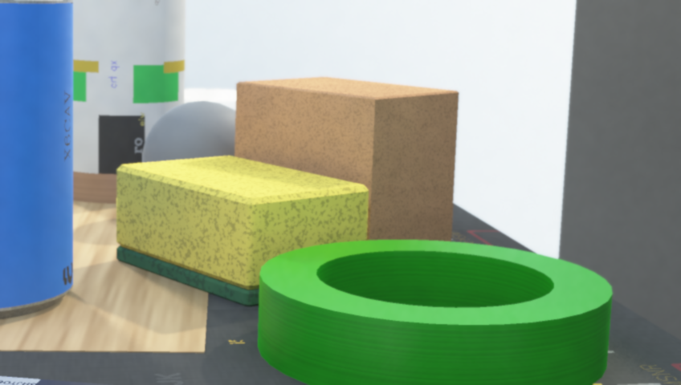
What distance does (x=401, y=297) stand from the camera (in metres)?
0.445

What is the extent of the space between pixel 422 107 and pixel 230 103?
3.636 feet

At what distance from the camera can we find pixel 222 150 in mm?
572

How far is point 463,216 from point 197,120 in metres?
0.149

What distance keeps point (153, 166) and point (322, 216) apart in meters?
0.081

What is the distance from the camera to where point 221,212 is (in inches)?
17.91

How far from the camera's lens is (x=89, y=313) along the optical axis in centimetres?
43.5

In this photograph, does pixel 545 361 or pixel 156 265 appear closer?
pixel 545 361

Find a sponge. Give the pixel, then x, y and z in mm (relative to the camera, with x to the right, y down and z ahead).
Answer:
[229,219], at (-40, 10, 452)

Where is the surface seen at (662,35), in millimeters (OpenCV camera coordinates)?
(189, -92, 739)

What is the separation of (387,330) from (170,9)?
32.4cm

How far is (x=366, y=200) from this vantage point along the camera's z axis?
47.9 cm

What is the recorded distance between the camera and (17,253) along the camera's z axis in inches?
16.48

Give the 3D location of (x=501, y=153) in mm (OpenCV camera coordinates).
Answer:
(442, -107, 3467)

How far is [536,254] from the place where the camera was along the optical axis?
443mm

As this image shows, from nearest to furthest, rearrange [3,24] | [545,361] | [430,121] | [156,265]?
[545,361]
[3,24]
[156,265]
[430,121]

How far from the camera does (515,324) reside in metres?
0.354

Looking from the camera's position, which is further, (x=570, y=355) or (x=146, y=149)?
(x=146, y=149)
